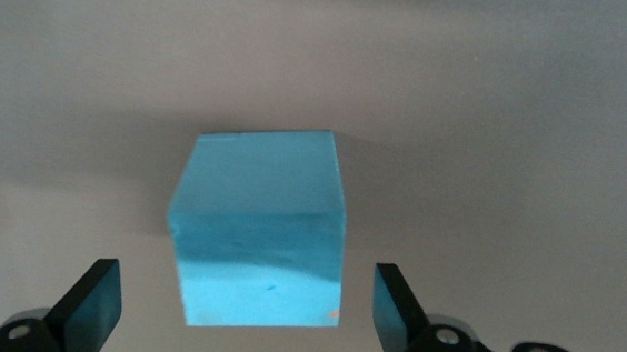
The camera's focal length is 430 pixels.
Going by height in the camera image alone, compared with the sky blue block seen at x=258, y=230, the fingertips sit lower.
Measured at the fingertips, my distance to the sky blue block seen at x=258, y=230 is 2.7 cm.
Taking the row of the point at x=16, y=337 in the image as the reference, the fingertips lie above it.
